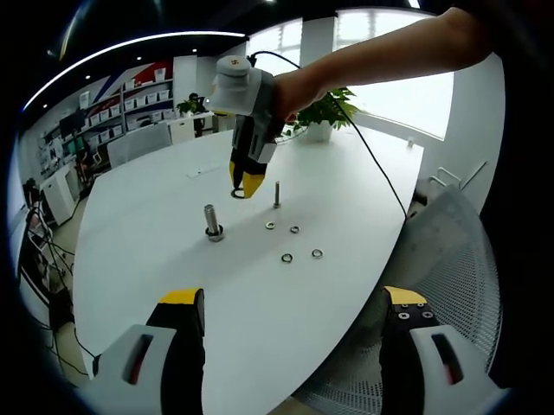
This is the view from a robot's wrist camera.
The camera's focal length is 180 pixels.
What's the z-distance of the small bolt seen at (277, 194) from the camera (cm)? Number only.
39.1
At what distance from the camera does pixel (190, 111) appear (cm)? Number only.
242.1
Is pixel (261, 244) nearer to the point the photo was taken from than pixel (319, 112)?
Yes
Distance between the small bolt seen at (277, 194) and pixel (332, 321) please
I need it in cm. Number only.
27.1
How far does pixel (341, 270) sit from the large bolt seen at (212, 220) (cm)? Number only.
22.7
